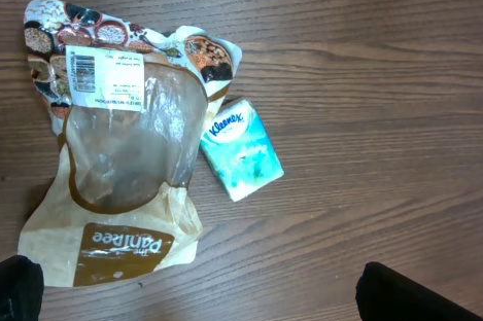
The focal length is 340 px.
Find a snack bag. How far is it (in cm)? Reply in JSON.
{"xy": [132, 83], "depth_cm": 22.1}
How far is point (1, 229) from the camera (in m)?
0.278
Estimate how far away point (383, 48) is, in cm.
31.5
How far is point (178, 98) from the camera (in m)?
0.238
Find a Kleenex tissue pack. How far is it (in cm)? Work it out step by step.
Pixel: (235, 143)
Edges: (219, 113), (261, 187)
Size in the image = sqrt((261 - 219)^2 + (187 - 113)^2) = 85 px
Physical size: about 7.2 cm
Distance from the camera = focal length * physical size / size in the image = 340 * 7.2 / 85 = 28.8 cm
